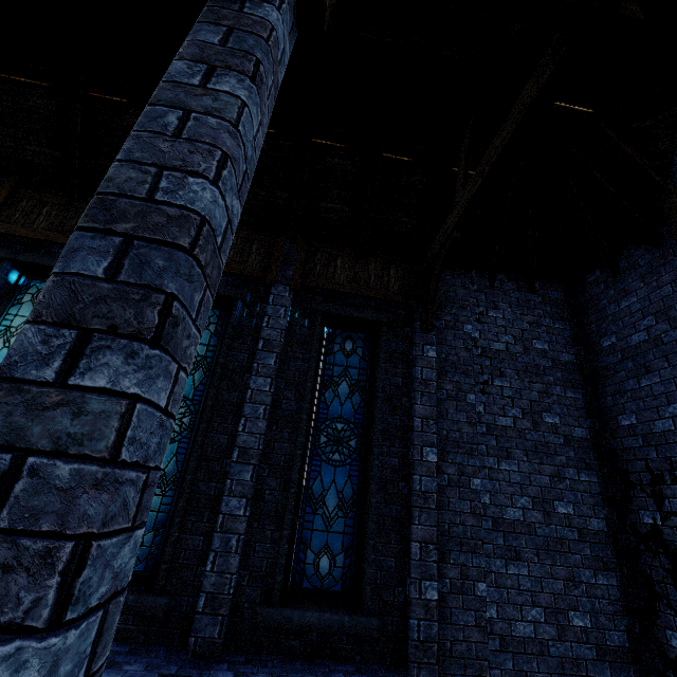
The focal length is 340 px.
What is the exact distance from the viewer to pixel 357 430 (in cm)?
637

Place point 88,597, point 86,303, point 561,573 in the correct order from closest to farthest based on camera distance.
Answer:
point 88,597, point 86,303, point 561,573

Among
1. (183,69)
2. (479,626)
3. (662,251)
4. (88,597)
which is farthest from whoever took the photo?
(662,251)

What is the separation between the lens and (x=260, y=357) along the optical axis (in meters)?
6.15

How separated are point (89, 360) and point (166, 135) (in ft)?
3.69

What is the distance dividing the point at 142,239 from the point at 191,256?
0.62 feet

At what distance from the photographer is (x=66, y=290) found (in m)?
1.22

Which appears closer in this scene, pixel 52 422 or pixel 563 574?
pixel 52 422

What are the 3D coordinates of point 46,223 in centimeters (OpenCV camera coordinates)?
(-576, -226, 666)

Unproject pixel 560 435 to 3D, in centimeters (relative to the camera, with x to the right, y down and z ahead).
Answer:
(420, 183, 641)

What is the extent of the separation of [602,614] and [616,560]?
0.87 metres

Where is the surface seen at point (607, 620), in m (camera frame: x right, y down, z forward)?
(4.20, 4.40, 5.29)

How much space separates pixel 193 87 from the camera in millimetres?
1764

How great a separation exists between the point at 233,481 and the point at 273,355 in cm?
217

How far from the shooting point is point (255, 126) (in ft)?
6.56

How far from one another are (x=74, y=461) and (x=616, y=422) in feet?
26.1

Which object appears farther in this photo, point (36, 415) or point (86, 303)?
point (86, 303)

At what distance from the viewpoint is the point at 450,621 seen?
5.00 meters

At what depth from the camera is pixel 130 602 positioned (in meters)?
4.61

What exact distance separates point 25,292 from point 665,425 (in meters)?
11.5

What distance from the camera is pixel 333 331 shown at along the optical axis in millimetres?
7121

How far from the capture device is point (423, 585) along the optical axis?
5.07 meters
